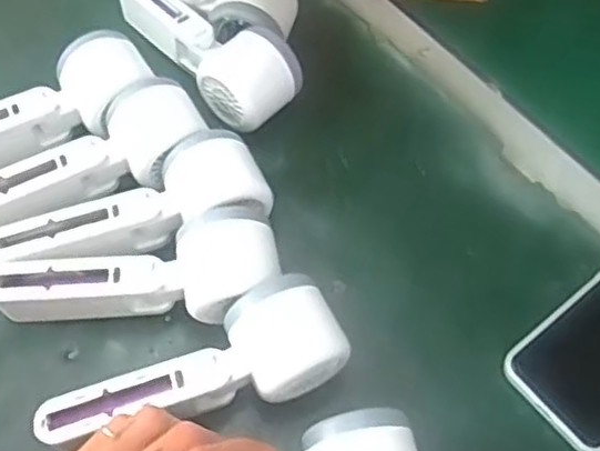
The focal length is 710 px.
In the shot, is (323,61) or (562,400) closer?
(562,400)

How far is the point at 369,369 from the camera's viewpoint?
436 mm

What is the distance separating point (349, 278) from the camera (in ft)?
1.520

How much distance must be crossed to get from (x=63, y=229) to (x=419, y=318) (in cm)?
22.5

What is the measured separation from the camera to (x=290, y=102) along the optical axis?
1.687 ft

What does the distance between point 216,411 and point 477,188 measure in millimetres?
239

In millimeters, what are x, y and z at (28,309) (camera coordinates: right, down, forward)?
(-166, 51, 436)

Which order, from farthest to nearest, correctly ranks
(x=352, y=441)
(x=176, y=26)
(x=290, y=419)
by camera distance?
(x=176, y=26) → (x=290, y=419) → (x=352, y=441)

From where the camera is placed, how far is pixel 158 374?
37.8cm

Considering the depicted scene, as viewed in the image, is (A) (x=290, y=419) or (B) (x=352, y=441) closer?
(B) (x=352, y=441)

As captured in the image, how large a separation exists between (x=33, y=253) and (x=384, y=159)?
0.808ft

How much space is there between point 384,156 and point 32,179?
240 millimetres

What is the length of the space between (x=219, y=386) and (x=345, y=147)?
21.0cm

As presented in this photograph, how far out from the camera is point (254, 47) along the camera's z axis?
0.488 m

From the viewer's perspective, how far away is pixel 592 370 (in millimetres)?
443

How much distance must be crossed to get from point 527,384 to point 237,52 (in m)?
0.285

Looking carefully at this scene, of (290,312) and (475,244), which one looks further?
(475,244)

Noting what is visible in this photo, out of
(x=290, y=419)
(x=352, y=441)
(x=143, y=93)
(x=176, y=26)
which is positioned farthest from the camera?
(x=176, y=26)

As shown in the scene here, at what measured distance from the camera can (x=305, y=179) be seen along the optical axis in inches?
19.55

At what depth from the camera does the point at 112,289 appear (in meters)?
0.405

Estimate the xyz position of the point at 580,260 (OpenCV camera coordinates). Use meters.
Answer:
(0.184, 0.023, 0.469)

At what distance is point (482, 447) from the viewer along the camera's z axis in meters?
0.412

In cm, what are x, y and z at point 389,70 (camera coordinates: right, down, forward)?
(6.9, -11.9, 54.8)
